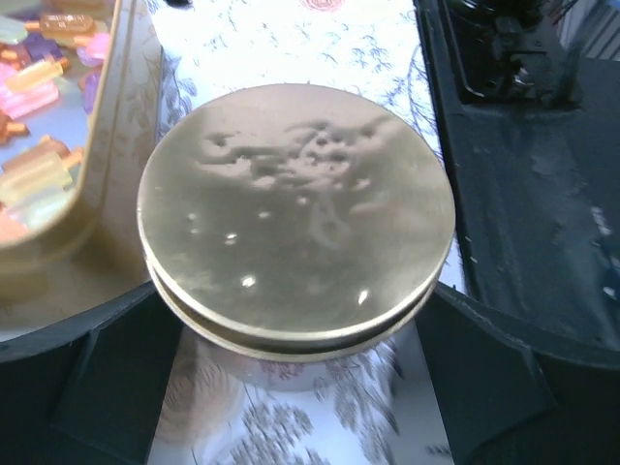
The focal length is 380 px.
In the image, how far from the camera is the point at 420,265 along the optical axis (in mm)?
88

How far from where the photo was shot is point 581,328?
0.512ft

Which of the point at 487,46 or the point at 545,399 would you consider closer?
the point at 545,399

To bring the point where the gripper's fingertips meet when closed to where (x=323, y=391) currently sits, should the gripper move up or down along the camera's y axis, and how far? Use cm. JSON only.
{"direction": "down", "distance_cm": 3.9}

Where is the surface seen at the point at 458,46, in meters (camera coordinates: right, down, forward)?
(0.102, -0.123, 0.245)

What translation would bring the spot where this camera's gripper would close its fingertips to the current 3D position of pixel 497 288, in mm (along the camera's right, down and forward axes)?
(87, 5, 16)

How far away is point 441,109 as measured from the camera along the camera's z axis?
0.220 meters

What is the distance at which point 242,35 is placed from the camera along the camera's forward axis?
255 mm

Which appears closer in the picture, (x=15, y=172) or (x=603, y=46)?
(x=15, y=172)

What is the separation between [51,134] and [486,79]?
0.814 ft

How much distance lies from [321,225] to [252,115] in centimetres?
4.0

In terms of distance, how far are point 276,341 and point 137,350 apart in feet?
0.161

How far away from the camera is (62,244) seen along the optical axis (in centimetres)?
11.5

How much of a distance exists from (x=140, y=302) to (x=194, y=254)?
35 mm

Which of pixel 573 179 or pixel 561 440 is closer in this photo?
pixel 561 440

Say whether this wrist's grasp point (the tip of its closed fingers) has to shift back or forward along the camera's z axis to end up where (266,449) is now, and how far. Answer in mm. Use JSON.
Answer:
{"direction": "back", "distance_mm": 20}

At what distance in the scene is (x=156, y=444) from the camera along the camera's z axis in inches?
5.06

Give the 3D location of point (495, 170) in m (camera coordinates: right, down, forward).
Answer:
(0.103, -0.035, 0.201)

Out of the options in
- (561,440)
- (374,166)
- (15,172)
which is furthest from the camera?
(15,172)

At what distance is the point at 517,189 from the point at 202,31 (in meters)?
0.221

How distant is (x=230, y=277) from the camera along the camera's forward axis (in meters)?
0.084

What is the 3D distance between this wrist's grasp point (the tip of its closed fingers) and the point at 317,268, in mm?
64

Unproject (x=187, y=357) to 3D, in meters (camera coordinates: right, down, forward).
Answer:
(-0.044, 0.046, 0.143)

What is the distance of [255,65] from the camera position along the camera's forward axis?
0.781 feet

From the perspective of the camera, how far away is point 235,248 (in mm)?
88

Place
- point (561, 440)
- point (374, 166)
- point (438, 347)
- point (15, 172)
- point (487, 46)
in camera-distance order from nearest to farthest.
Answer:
point (561, 440)
point (374, 166)
point (438, 347)
point (15, 172)
point (487, 46)
